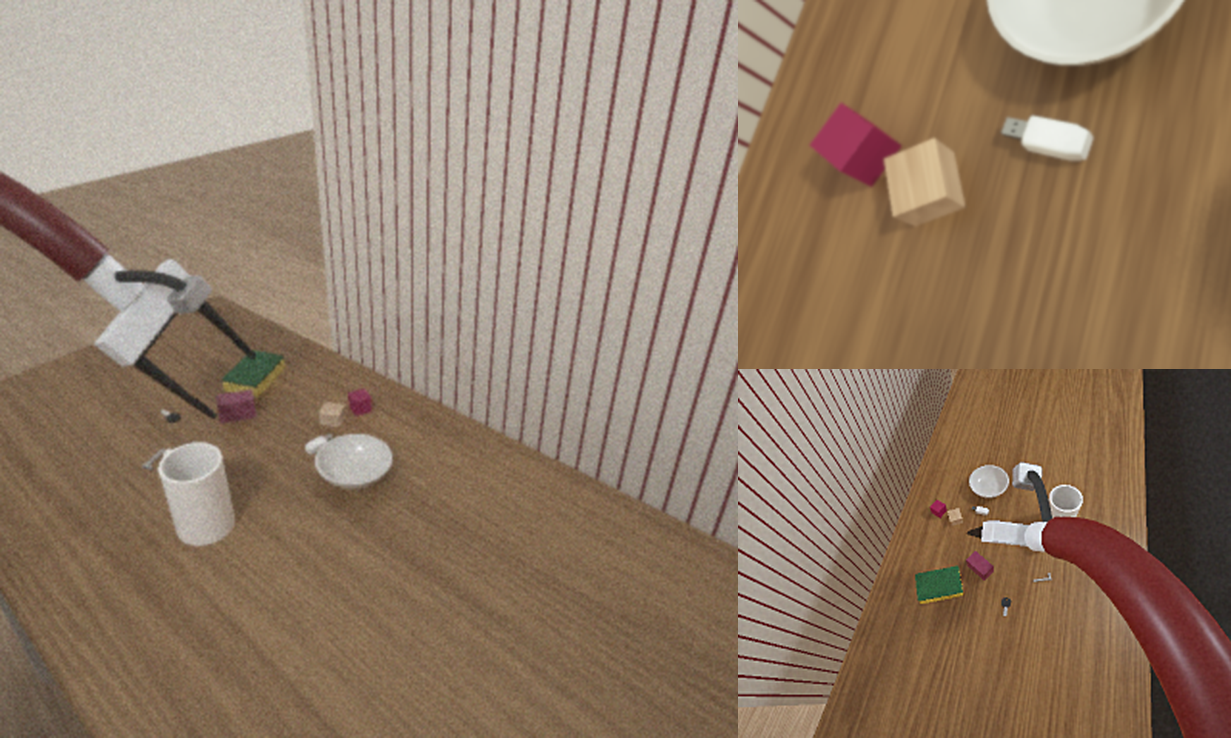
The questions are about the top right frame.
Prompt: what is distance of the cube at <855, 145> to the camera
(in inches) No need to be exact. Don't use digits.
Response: Ten inches.

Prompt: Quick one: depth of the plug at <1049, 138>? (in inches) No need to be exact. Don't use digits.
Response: Nine inches.

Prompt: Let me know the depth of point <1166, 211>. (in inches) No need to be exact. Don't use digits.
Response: Nine inches.

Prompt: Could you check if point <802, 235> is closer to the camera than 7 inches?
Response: Nope.

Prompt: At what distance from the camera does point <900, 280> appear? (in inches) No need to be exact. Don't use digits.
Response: Ten inches.

